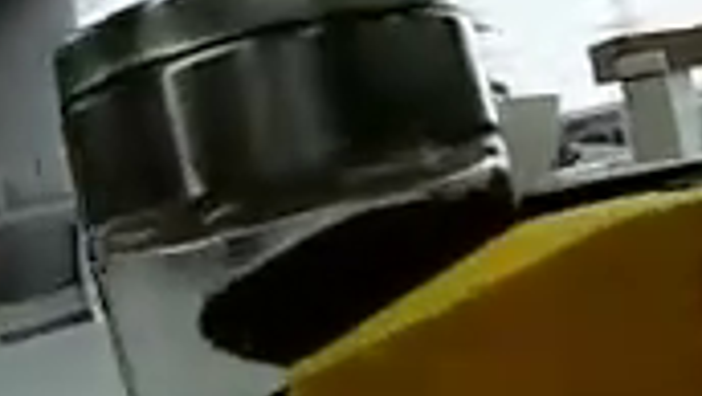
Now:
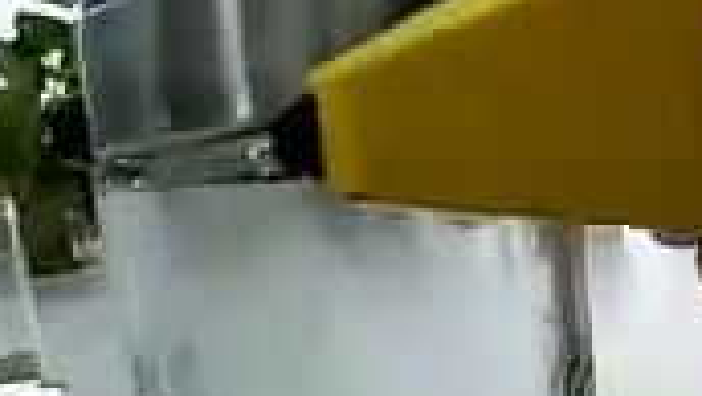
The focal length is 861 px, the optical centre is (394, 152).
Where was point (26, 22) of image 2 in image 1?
hidden
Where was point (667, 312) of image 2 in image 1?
out of view
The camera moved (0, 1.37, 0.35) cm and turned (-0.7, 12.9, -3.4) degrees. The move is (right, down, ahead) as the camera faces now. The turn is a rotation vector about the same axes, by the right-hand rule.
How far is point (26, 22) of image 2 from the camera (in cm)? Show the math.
Same point in image 1: hidden, so can't triangulate
Depth by eye: about 91.0 cm
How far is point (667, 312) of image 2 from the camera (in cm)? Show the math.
Same point in image 1: out of view, so can't triangulate
Depth by eye: about 48.4 cm
